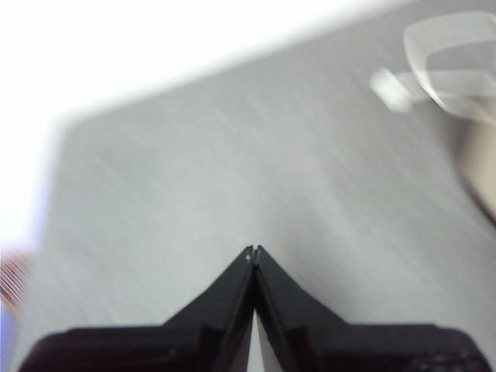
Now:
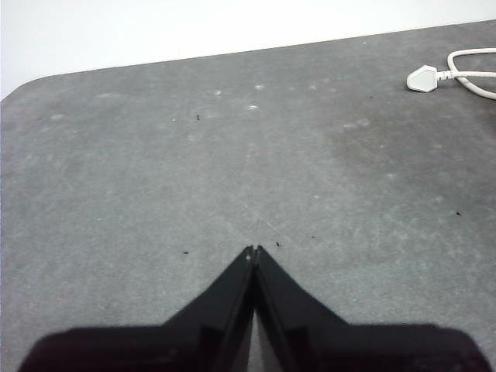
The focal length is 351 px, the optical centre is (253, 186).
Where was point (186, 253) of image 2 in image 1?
hidden
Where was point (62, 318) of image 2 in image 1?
hidden
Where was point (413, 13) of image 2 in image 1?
out of view
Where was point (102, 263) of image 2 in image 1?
hidden
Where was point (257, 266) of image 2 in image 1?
on the gripper
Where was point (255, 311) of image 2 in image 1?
on the gripper
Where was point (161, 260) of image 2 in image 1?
hidden
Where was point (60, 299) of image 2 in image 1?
hidden
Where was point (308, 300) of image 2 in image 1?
on the gripper
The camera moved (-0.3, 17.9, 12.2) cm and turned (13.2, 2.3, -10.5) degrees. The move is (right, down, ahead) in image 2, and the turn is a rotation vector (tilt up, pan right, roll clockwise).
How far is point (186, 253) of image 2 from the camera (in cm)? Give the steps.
Same point in image 1: hidden, so can't triangulate
Depth ~ 28.0 cm
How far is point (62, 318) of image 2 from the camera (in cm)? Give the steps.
Same point in image 1: hidden, so can't triangulate
Depth ~ 24.3 cm
